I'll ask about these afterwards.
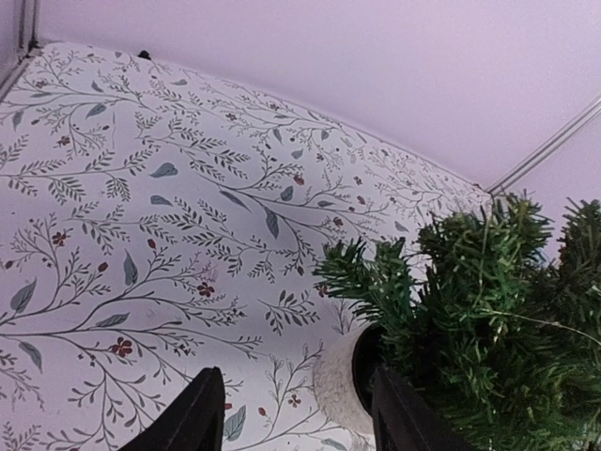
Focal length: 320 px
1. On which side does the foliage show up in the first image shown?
right
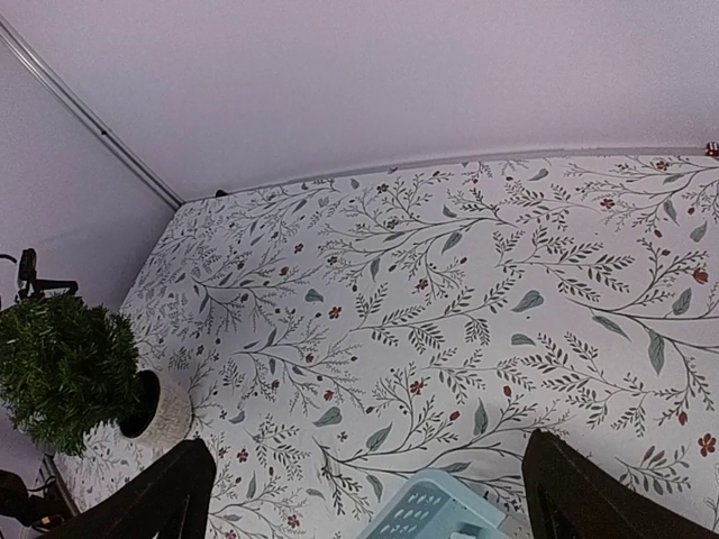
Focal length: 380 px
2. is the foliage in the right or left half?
left
